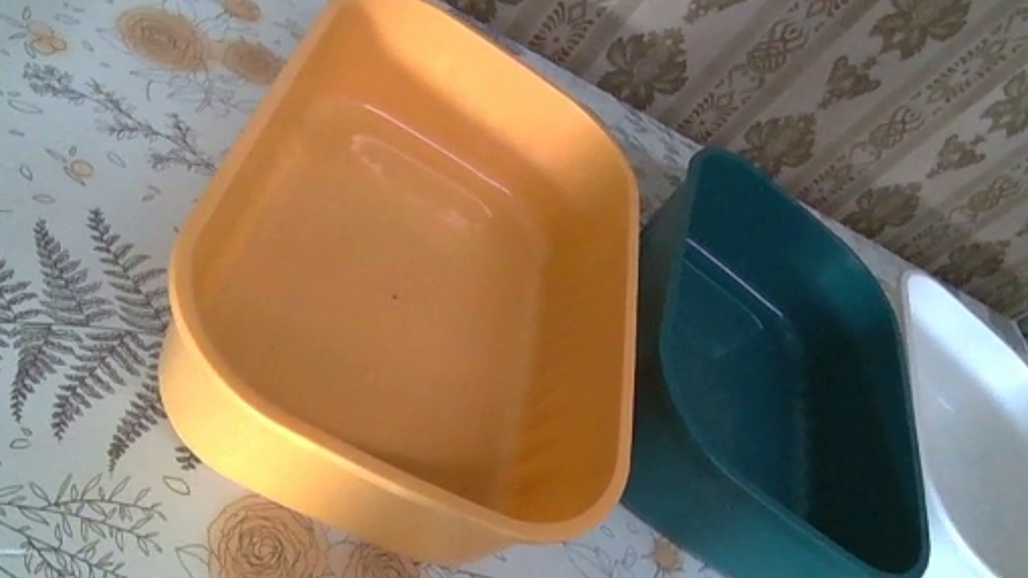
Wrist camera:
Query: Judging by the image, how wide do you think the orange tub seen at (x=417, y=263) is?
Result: 0.161 m wide.
